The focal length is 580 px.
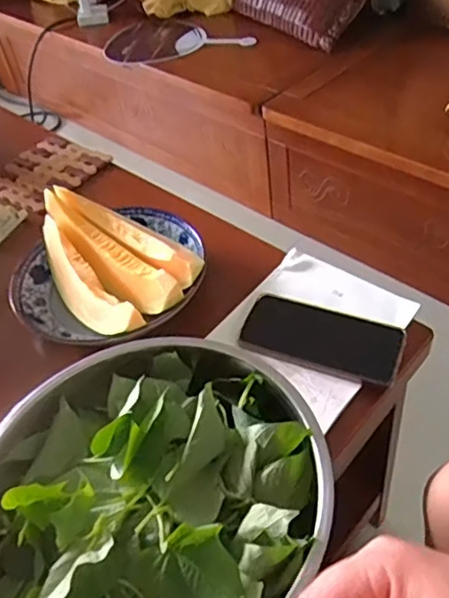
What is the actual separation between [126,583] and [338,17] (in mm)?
1197

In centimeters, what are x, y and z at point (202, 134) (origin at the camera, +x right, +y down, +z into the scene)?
(-5.3, -39.1, 136.5)

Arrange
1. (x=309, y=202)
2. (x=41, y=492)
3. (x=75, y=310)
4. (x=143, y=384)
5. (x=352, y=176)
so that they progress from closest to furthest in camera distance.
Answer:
(x=41, y=492)
(x=143, y=384)
(x=75, y=310)
(x=352, y=176)
(x=309, y=202)

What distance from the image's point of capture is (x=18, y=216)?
2.630 feet

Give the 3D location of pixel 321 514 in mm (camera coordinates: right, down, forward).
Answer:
(66, 146, 405)

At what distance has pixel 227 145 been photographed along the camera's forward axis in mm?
1317

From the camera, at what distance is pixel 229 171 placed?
4.490ft

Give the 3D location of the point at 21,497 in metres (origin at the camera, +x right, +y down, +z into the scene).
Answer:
(-0.144, 0.140, 0.434)

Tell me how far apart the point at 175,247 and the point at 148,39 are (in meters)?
0.98

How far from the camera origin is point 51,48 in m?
1.61

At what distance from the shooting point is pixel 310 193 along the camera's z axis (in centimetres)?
121.9

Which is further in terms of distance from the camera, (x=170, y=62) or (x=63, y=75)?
(x=63, y=75)

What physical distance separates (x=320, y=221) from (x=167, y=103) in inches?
18.89

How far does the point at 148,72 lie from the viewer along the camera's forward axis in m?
1.36

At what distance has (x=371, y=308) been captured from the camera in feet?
1.99

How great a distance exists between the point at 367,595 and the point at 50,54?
170.3cm

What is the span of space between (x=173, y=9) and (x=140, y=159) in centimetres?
41.0

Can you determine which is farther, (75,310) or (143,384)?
(75,310)

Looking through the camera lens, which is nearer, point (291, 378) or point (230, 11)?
point (291, 378)

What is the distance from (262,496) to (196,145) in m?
1.11

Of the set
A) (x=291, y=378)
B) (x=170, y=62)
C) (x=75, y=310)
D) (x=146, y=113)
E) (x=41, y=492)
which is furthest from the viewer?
(x=146, y=113)

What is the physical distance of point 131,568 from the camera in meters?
0.41

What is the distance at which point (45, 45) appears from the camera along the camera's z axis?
5.330 feet
